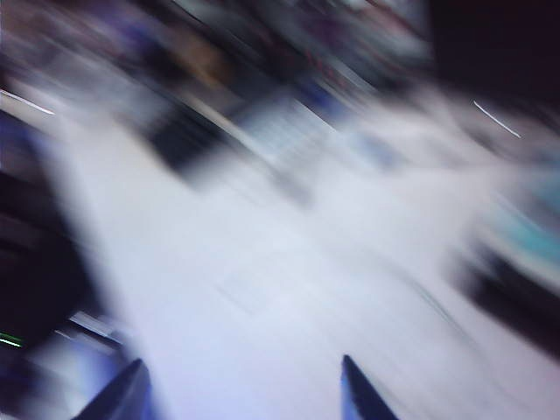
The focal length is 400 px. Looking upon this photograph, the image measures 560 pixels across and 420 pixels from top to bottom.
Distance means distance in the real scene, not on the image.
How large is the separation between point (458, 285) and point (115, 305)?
1.492 ft

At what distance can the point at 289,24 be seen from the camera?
2.717ft

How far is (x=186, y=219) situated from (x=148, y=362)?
23.6cm

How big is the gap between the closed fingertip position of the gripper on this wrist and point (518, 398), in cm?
34.0

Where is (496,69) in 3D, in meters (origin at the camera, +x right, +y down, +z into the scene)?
(0.169, -0.112, 0.320)

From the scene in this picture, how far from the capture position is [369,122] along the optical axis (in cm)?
65.0

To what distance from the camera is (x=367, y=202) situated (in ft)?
1.777

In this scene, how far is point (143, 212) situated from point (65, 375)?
28.2 cm

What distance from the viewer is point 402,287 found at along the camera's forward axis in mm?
440

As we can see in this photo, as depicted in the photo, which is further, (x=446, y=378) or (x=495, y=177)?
(x=495, y=177)

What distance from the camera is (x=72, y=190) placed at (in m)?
0.847

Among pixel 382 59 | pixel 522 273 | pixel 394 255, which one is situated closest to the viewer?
pixel 522 273

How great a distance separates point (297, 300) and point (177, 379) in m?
0.164

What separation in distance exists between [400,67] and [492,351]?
1.617ft

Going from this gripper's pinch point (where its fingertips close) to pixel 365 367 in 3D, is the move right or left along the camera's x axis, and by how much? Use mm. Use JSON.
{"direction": "right", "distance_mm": 89}

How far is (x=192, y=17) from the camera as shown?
1.088 m

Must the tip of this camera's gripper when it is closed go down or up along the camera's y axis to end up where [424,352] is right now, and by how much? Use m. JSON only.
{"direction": "down", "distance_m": 0.102}

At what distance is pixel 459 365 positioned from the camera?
369 mm

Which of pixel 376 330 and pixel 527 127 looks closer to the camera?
pixel 376 330

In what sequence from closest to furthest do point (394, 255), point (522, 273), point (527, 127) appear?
point (522, 273)
point (394, 255)
point (527, 127)

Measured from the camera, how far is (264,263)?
1.739 ft

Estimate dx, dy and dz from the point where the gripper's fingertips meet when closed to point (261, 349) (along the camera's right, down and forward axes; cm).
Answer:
(-1.8, 12.1, 35.2)

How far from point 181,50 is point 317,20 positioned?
469 millimetres

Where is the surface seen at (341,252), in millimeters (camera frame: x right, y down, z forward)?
(71, 55, 500)

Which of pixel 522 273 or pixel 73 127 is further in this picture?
pixel 73 127

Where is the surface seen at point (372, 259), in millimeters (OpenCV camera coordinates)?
(105, 61, 477)

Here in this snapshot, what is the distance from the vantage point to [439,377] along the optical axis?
14.51 inches
